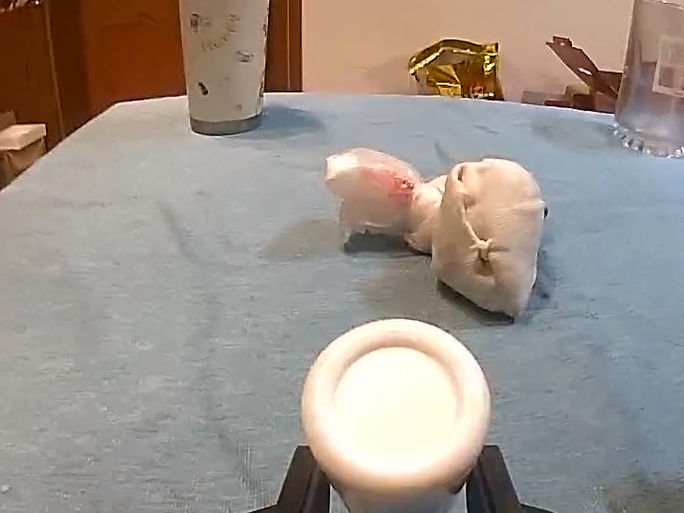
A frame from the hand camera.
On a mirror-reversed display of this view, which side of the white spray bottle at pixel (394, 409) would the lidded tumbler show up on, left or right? Right
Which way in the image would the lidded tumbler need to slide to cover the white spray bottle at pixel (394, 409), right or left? Right
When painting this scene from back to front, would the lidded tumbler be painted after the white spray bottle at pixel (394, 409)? No
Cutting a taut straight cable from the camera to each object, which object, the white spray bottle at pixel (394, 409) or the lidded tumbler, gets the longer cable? The lidded tumbler
